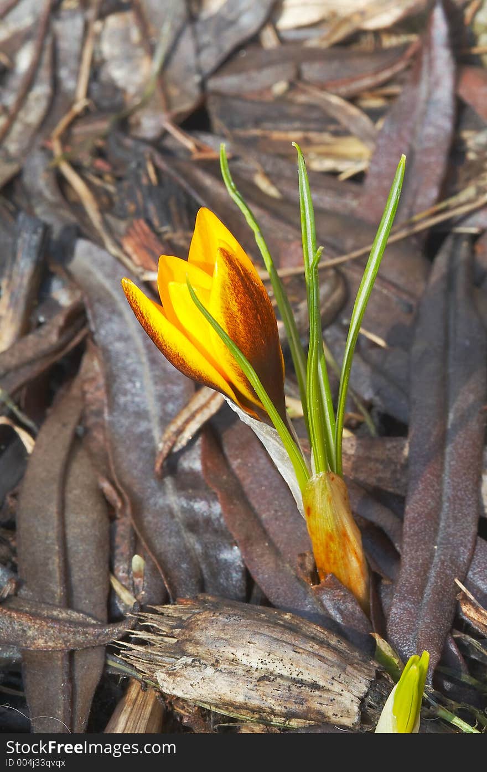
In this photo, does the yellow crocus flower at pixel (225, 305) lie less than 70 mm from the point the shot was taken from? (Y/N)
N
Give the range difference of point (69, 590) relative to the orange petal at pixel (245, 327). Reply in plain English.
Seen from the camera, point (69, 590) lies further off than the orange petal at pixel (245, 327) by about 36 mm.
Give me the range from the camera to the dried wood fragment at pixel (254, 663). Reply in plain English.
The dried wood fragment at pixel (254, 663) appears at a camera distance of 172 mm.
